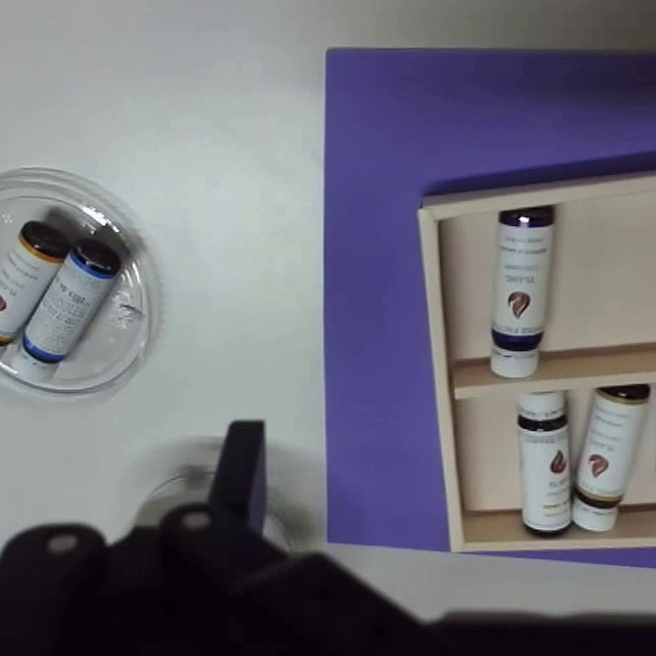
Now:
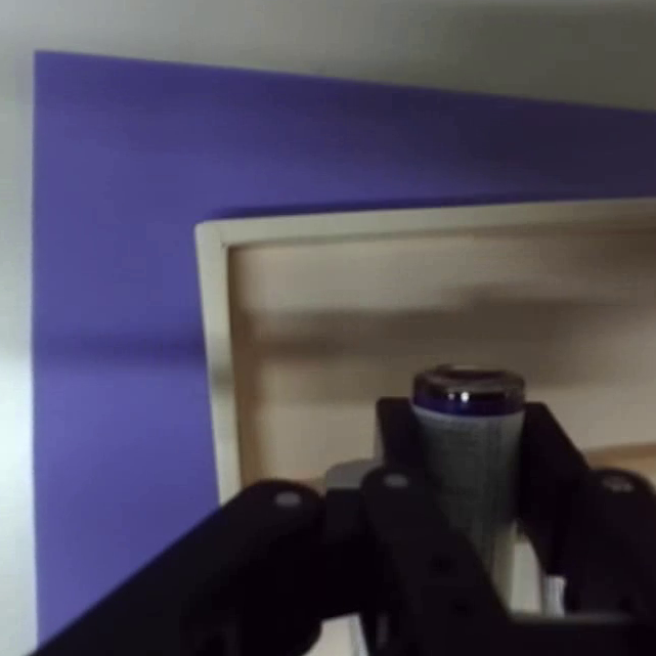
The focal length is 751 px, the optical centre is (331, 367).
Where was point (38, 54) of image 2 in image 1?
[329, 51]
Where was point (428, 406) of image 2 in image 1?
moved
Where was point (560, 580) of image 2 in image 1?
on the gripper
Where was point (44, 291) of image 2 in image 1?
[330, 209]
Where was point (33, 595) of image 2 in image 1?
[324, 388]
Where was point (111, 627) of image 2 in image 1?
on the gripper
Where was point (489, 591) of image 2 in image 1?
on the gripper
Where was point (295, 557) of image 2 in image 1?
on the gripper
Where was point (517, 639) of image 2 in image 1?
on the gripper
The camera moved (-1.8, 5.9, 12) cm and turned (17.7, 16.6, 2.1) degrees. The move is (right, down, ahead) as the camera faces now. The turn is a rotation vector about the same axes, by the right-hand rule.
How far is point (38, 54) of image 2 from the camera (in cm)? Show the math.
Same point in image 1: (329, 51)
Lens distortion: small
Corrected for the turn = (329, 51) rotated by (-17.7, -16.6, -2.1) degrees = (105, 297)
Disparity in y = 297 - 54 = 243 px
Pixels from centre = 297 - 367 = -70 px
Depth = (focal length * move down - pixels from centre * move ahead) / disparity = (751 * 5.9 - (-70) * 12) / 243 = (4430.9 - (-840)) / 243 = 5270.9 / 243 = 21.7 cm
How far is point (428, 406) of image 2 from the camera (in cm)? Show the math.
Same point in image 1: it moved, so can't triangulate
Depth by eye ≈ 15.2 cm
